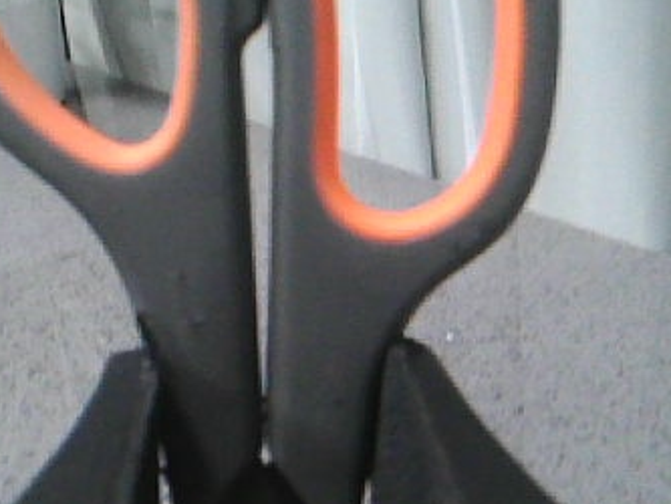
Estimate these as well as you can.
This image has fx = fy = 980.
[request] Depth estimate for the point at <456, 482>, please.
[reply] 0.086 metres
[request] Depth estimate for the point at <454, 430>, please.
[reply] 0.095 metres
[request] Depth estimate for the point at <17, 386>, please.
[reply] 0.492 metres
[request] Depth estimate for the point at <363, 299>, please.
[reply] 0.105 metres
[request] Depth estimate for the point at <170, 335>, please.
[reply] 0.104 metres
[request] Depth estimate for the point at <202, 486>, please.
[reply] 0.110 metres
